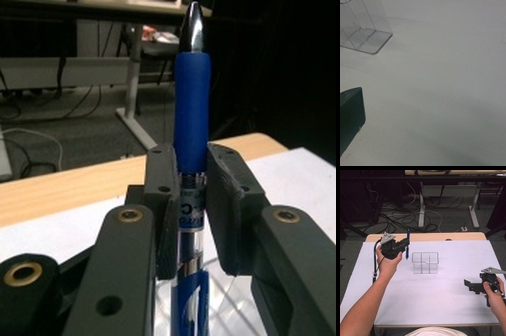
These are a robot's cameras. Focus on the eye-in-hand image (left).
d(pixel (249,90), the blue pen at (192,119)): 1213mm
pixel (97,269) camera range: 57mm
the blue pen at (192,119) depth: 104mm
